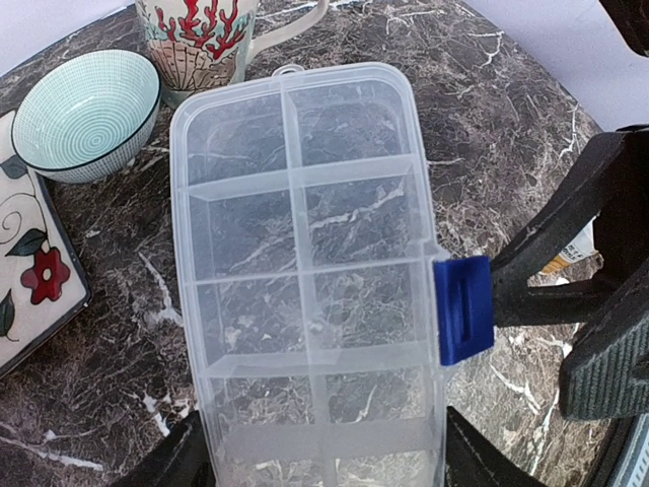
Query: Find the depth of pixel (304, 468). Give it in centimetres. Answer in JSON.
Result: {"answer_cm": 7.9}
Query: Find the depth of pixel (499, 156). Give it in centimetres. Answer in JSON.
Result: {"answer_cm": 31.9}
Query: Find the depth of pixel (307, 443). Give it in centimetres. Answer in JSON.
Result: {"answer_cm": 8.0}
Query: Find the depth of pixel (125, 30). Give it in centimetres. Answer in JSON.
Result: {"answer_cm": 28.5}
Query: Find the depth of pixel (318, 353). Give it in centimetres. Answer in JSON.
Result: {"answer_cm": 8.1}
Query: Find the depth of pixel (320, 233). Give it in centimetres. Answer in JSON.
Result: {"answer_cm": 8.2}
